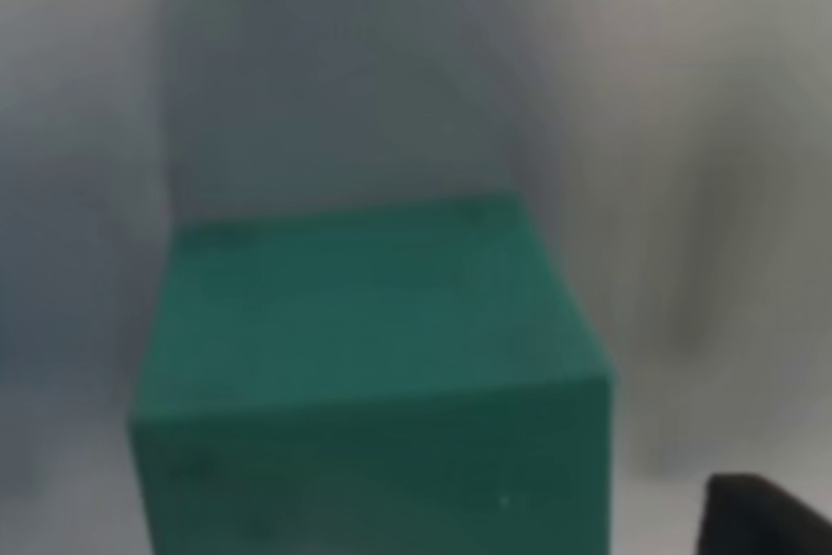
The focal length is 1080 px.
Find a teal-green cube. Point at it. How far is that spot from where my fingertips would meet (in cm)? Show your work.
Where the fingertips would meet: pixel (357, 511), depth ~ 12.4 cm
Teal-green cube: pixel (372, 418), depth ~ 9.3 cm
Forward = object depth - fingertip depth = 9.3 - 12.4 = -3.1 cm
Right of the fingertips ~ 0.0 cm
Down from the fingertips ~ -1.5 cm
Straight-line distance = sqrt(forward**2 + right**2 + down**2) = sqrt((-3.1)**2 + 0.0**2 + (-1.5)**2) = 3.4 cm
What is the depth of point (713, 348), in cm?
13.6
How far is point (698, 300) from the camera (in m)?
0.133
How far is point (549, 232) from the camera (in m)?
0.129
